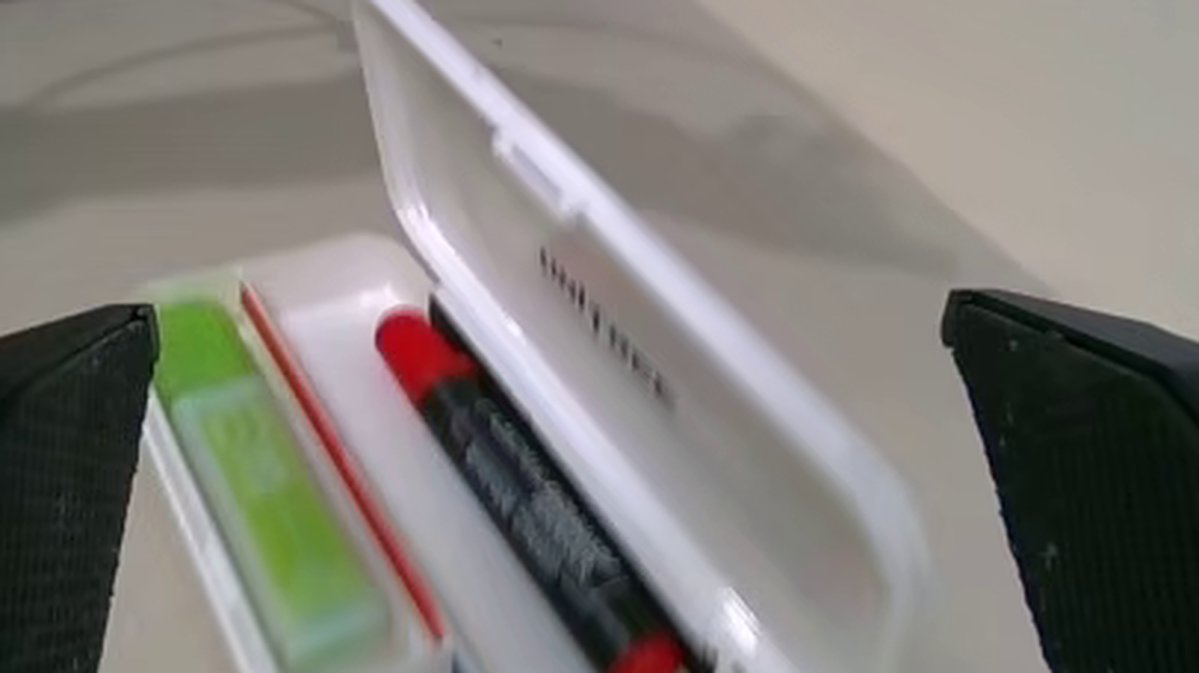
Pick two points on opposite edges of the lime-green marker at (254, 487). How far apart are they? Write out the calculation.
True span ≈ 2.5 cm
Opposite edges: (213, 508), (305, 462)
Span in pixels = √((305 − 213)² + (508 − 462)²) = 103 px
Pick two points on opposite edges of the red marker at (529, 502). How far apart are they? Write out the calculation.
True span ≈ 2.0 cm
Opposite edges: (496, 526), (565, 476)
Span in pixels = √((565 − 496)² + (526 − 476)²) = 85 px
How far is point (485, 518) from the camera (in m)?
0.288
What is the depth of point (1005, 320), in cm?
9.3
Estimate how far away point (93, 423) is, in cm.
8.7
